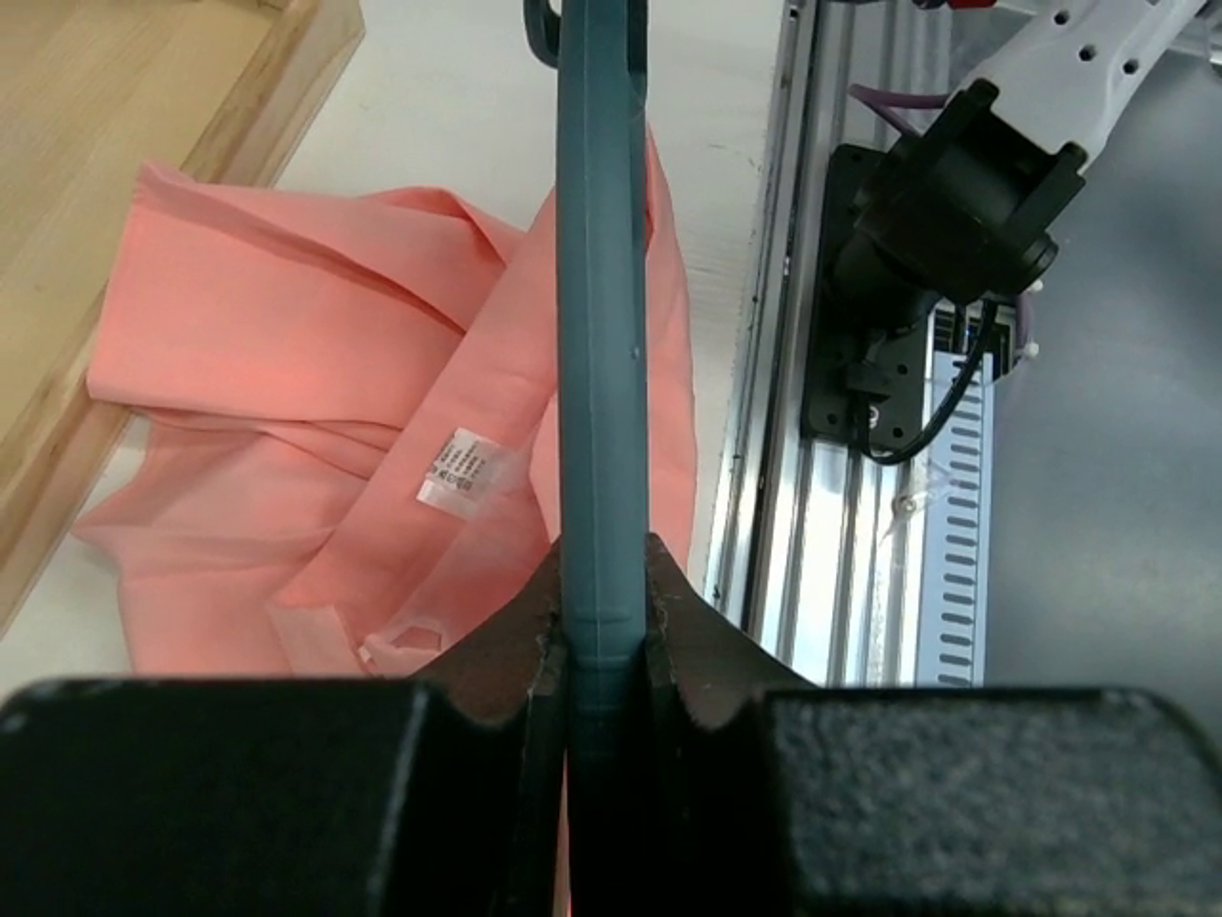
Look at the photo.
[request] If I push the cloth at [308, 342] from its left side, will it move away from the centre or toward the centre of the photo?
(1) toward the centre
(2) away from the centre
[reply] (1)
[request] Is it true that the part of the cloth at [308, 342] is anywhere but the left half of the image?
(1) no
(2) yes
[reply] (1)
